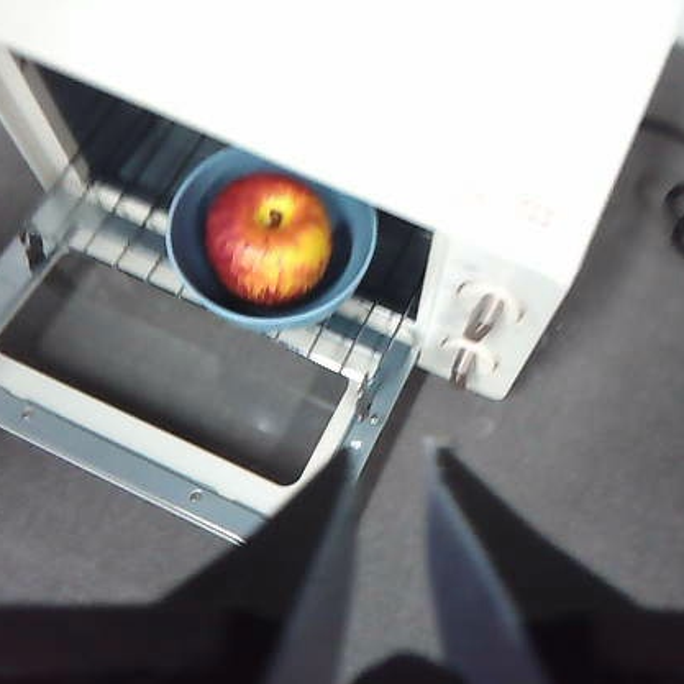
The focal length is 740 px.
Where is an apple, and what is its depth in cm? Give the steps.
Position in the image: (269, 235)
Endpoints: (268, 173), (268, 305)
Span in the image = 305 - 173 = 132 px
Physical span ≈ 7.8 cm
Depth = focal length × physical span / span in the image = 740 × 7.8 / 132 = 43.7 cm
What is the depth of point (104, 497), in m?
0.492
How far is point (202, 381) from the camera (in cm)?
53.2
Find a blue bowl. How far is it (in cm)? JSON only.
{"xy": [353, 218], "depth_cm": 45.5}
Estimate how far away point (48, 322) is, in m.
0.541
